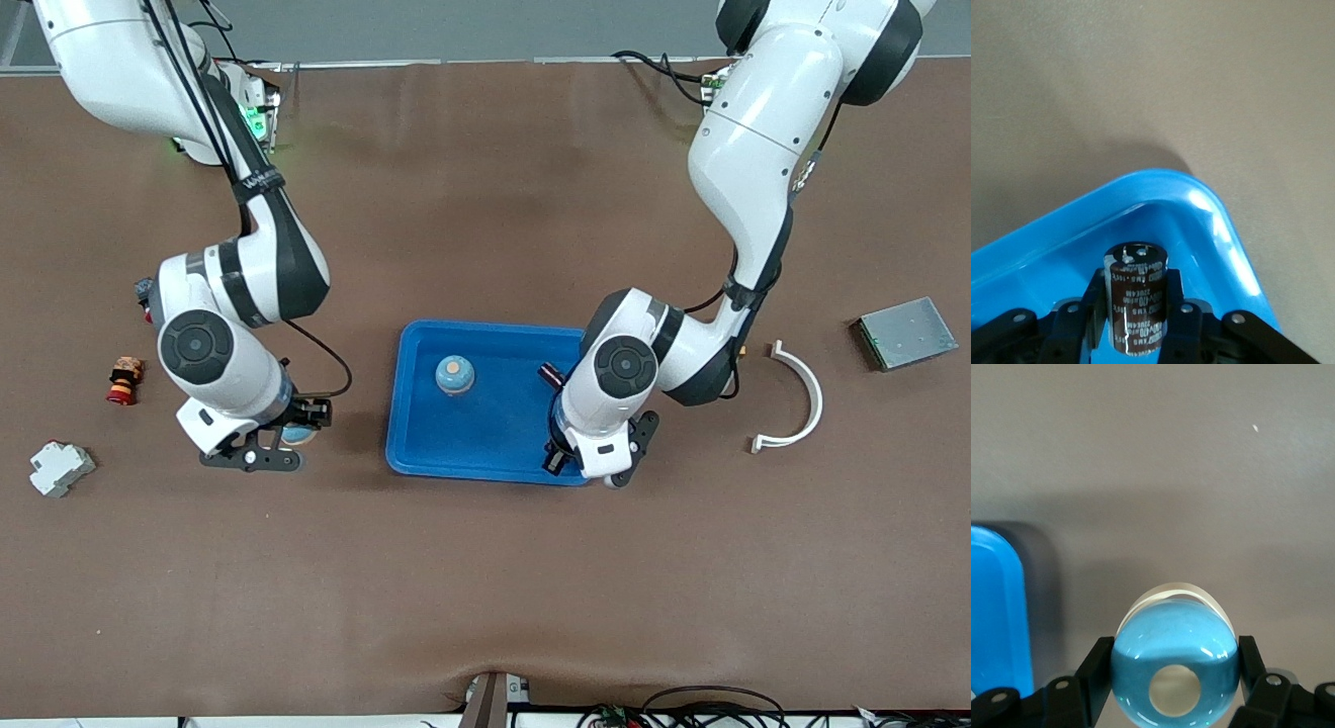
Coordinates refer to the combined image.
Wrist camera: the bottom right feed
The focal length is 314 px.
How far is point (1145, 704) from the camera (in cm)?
12.6
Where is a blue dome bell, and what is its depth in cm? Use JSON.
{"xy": [1173, 635], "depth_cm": 12.7}
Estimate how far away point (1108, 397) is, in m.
0.246
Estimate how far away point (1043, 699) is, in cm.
10.6
